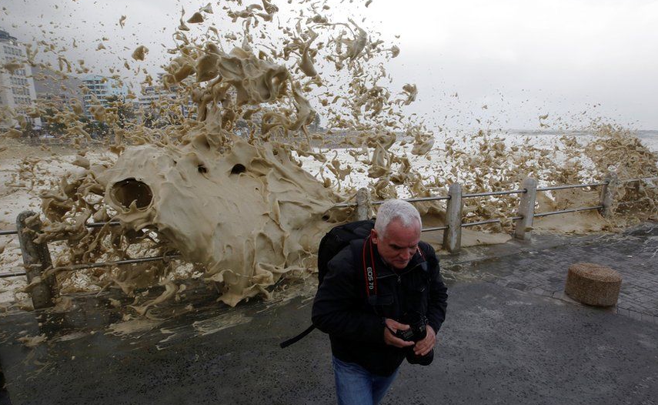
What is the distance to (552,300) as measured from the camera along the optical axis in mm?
4916

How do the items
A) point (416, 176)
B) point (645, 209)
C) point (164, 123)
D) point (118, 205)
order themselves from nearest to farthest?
point (118, 205) < point (164, 123) < point (416, 176) < point (645, 209)

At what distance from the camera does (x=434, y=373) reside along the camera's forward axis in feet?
11.0

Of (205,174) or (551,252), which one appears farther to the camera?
(551,252)

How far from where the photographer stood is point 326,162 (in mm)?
6239

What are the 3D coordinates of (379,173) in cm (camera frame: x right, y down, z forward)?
(94, -54, 670)

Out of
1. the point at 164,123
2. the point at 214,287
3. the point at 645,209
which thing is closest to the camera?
the point at 214,287

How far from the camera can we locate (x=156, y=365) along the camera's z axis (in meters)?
3.36

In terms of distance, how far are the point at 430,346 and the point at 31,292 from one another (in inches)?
194

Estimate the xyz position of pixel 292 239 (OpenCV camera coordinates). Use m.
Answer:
(-0.55, 0.54, 5.22)

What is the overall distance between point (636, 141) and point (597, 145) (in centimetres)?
87

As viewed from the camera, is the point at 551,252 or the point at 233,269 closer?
the point at 233,269

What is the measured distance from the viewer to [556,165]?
387 inches

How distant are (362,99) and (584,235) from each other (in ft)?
19.3

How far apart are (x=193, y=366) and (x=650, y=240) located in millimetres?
9246

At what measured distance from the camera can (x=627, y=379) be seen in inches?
131

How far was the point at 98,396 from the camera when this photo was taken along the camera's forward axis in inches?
115

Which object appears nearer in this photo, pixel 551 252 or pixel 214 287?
pixel 214 287

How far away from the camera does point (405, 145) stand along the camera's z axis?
7211mm

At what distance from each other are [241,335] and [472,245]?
202 inches

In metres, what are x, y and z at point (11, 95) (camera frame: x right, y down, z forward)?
(-4.96, -1.67, 5.42)

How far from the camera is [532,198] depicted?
24.5 feet

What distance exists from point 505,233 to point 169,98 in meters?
7.33
